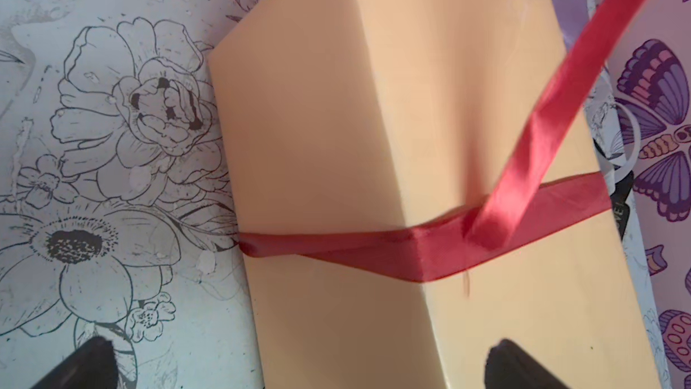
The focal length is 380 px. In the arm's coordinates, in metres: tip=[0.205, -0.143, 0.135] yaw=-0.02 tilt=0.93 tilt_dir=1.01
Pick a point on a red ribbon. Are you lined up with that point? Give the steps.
Red ribbon: at (428, 252)
Where the gripper would land if lowered vertically: (163, 311)
Gap right in the picture ≈ 0.047 m
Gap up in the picture ≈ 0.025 m
Picture right, in the arm's axes = (cos(yaw), sin(yaw)) = (cos(-0.02), sin(-0.02)) = (1.000, -0.020)
Picture up, in the arm's axes = (-sin(yaw), cos(yaw)) = (0.020, 1.000)
Move = gap right × picture right + gap up × picture up = 0.047 × (1.000, -0.020) + 0.025 × (0.020, 1.000) = (0.048, 0.024) m
New position = tip + move = (0.205, -0.143) + (0.048, 0.024) = (0.253, -0.119) m
Distance to move = √(0.048² + 0.024²) = 0.054 m
Lined up (within 0.02 m)? 0.054 ≥ 0.02, so no
